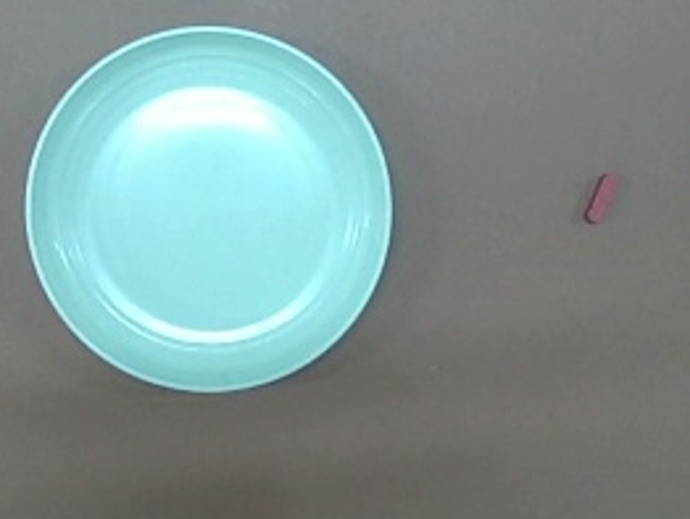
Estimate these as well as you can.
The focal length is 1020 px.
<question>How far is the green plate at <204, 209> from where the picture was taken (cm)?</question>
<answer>The camera is 56.9 cm from the green plate at <204, 209>.</answer>
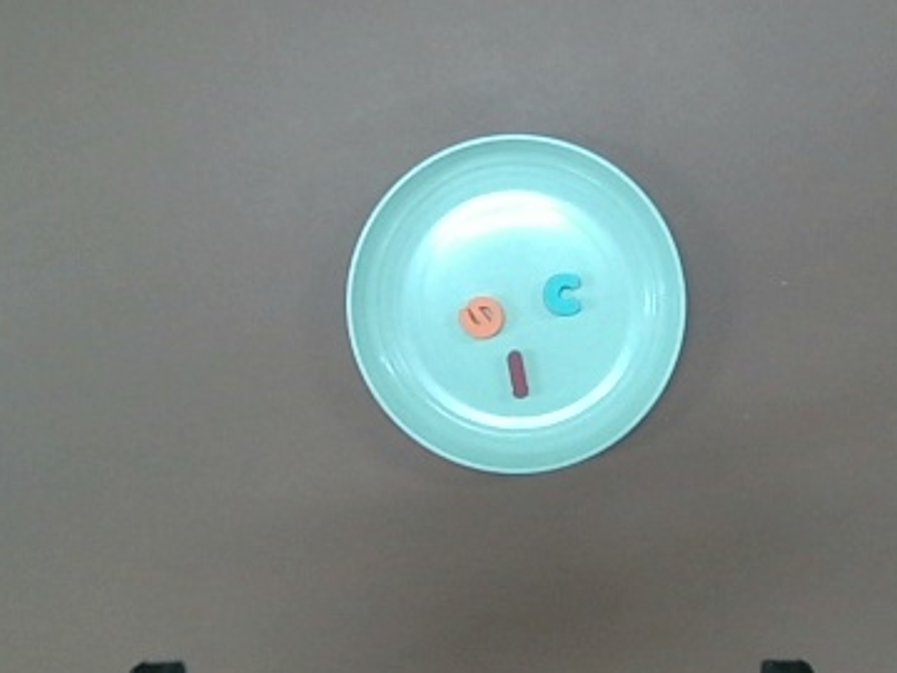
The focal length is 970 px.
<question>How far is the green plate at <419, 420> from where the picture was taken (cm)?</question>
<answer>The camera is 57.3 cm from the green plate at <419, 420>.</answer>
